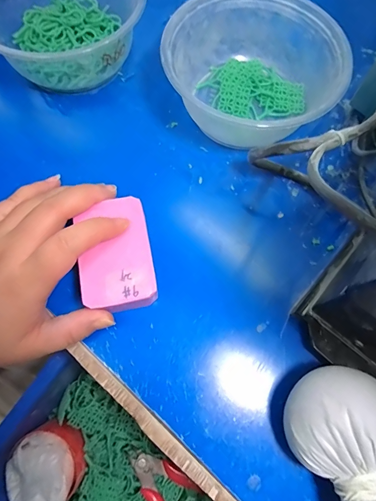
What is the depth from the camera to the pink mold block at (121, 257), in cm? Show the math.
Opposite edges: (106, 200), (122, 311)
True span across the view ~ 7.6 cm
Span in pixels = sqrt((122 - 106)**2 + (311 - 200)**2) = 112 px
Focal length ~ 340 px
Distance = focal length * true span / span in pixels = 340 * 7.6 / 112 = 23.1 cm
